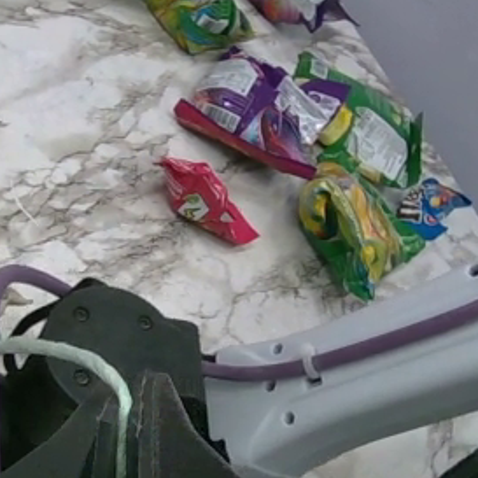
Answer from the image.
### How long would the red packet @ (x=196, y=191) be if I held it up to a ruler? Give it in cm. Number only.
8.4

### Any idea how wide the red packet @ (x=196, y=191) is? Give it in cm. Number only.
3.9

### Camera distance of the red packet @ (x=196, y=191)? Give it in cm. Number only.
52.4

